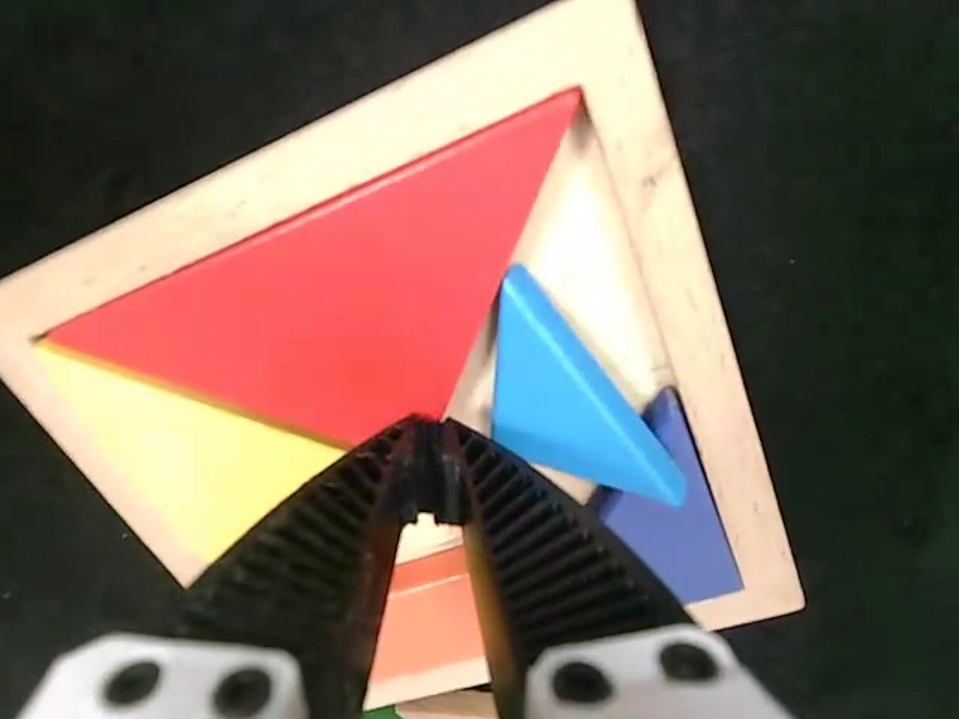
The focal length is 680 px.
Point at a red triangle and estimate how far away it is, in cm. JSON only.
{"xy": [331, 325], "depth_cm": 13.0}
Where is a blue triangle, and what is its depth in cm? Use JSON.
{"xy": [564, 418], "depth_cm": 13.1}
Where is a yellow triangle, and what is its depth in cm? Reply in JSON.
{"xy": [215, 468], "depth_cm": 14.6}
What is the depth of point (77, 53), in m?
0.114
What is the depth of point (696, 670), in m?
0.077
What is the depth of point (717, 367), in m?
0.127
